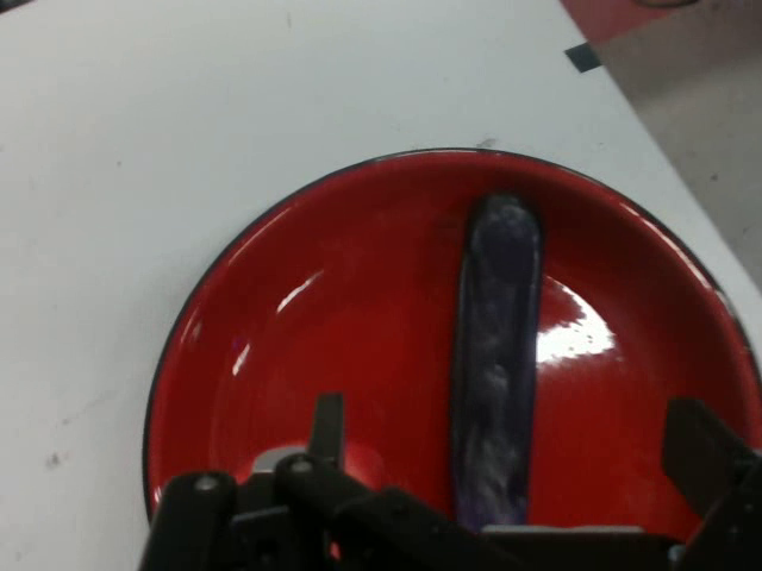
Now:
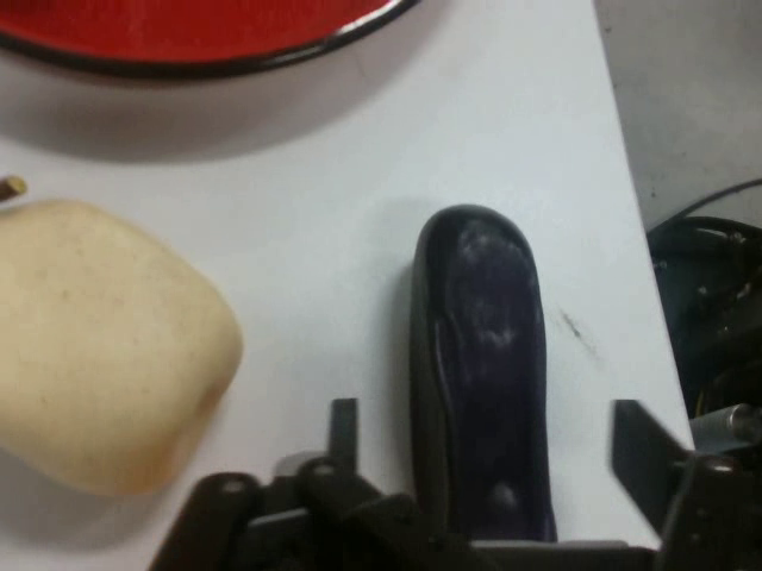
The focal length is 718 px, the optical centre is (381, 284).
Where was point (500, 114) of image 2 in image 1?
out of view
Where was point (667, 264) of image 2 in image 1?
out of view
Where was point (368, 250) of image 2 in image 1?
out of view
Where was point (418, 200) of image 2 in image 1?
out of view
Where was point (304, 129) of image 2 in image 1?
out of view
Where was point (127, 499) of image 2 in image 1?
out of view
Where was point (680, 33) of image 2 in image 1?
out of view
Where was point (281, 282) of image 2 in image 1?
out of view
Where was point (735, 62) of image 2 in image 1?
out of view
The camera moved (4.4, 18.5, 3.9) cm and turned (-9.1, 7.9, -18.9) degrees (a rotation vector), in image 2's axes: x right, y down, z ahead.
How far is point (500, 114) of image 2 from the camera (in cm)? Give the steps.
Same point in image 1: out of view, so can't triangulate
Estimated depth ≈ 27.1 cm
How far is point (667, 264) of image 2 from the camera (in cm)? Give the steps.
Same point in image 1: out of view, so can't triangulate
Estimated depth ≈ 71.7 cm
